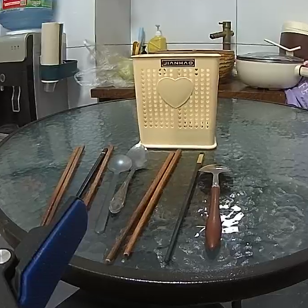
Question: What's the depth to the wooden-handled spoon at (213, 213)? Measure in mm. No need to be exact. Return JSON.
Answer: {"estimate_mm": 262}

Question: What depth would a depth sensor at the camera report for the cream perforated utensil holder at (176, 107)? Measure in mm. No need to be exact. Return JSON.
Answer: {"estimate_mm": 440}

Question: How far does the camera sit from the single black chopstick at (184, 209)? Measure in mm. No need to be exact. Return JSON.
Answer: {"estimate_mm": 296}

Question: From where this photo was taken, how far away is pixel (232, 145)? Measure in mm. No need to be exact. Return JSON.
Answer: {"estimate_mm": 470}

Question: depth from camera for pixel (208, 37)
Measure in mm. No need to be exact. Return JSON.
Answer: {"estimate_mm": 1344}

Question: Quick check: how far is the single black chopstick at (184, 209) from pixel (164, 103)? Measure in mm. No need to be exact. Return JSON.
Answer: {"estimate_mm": 204}

